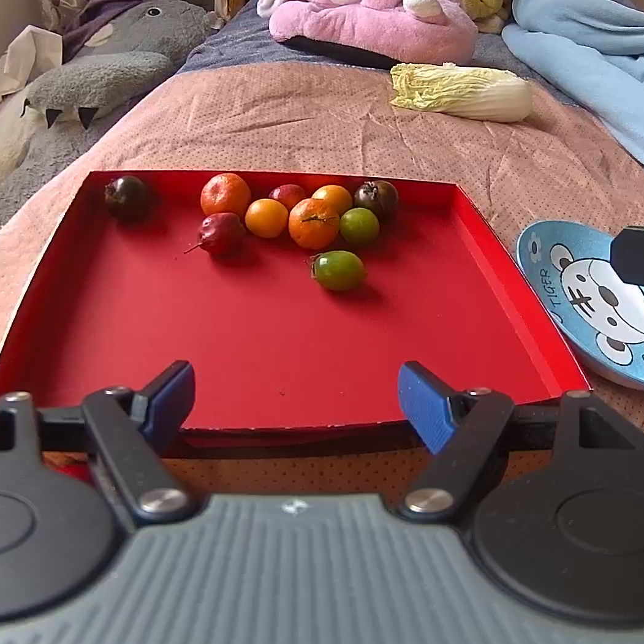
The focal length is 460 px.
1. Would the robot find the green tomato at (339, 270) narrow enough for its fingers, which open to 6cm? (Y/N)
Y
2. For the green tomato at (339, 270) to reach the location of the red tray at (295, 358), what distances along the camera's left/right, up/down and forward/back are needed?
Left: 3.0cm, down: 5.3cm, back: 3.8cm
